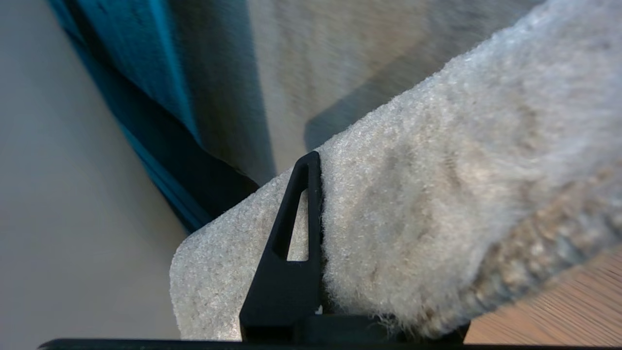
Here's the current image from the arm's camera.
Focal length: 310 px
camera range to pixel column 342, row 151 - 11.8 cm
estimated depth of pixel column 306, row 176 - 12.6 cm
